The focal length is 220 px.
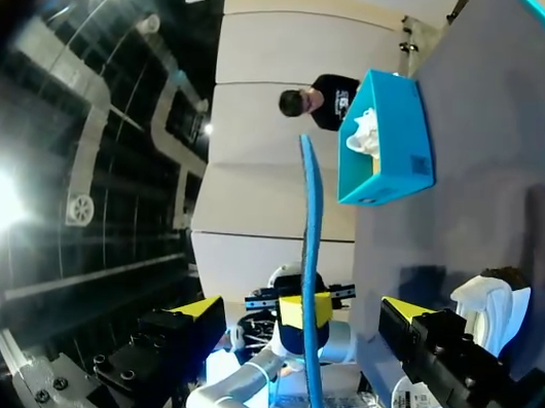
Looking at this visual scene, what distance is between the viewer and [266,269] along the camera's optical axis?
5.874 feet

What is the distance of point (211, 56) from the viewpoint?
4.514 metres

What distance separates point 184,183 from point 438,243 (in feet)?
19.386

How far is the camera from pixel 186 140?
5.341 metres

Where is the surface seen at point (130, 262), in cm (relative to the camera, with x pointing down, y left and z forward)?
(118.0, 319.4, 390.3)

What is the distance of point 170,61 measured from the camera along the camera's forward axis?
151.29 inches

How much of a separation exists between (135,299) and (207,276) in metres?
3.532

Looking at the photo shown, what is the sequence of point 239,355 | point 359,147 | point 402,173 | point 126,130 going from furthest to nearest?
point 126,130 > point 239,355 > point 359,147 > point 402,173

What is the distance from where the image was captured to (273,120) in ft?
6.280

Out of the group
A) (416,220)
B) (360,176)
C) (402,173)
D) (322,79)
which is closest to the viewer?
(402,173)

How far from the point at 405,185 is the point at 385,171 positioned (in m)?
0.092

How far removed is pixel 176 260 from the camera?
535.9cm

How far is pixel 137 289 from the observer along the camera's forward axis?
13.114 feet

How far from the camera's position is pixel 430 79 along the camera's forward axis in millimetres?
358

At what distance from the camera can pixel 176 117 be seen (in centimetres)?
478.8

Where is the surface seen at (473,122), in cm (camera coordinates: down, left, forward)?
(-16.0, -34.7, 24.0)

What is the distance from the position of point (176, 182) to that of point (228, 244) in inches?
166.17

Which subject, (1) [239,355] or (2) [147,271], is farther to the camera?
(2) [147,271]

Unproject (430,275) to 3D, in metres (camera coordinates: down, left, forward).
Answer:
(0.151, -0.336, 0.355)

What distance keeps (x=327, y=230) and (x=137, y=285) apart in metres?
4.569

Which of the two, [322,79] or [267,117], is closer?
[322,79]

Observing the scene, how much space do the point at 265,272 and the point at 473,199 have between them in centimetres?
171.3

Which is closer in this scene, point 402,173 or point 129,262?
point 402,173
